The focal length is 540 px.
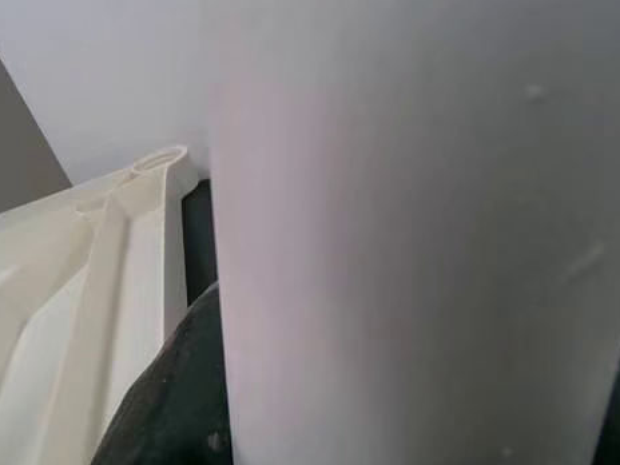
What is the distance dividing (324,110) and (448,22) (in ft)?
0.044

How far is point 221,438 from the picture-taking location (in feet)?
0.199

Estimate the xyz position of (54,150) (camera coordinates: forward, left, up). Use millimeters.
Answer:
(521, 244, 79)

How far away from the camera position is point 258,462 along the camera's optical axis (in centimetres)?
6.1

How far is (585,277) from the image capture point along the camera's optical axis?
0.056 metres

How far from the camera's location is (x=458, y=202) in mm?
51

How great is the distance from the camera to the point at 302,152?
0.053 meters

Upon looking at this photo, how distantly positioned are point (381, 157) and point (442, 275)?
14 millimetres

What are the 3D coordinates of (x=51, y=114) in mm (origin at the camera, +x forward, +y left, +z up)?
(509, 241, 111)

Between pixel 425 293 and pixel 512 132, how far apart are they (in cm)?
1.8

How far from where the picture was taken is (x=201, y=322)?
0.242 ft

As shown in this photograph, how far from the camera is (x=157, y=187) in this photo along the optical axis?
490mm

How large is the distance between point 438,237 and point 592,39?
0.073 feet

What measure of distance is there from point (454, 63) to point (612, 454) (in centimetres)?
4.9

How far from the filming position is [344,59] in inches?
1.94

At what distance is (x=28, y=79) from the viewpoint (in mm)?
499

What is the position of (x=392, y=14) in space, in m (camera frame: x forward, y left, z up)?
(0.047, -0.007, 0.019)

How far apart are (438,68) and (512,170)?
12 millimetres
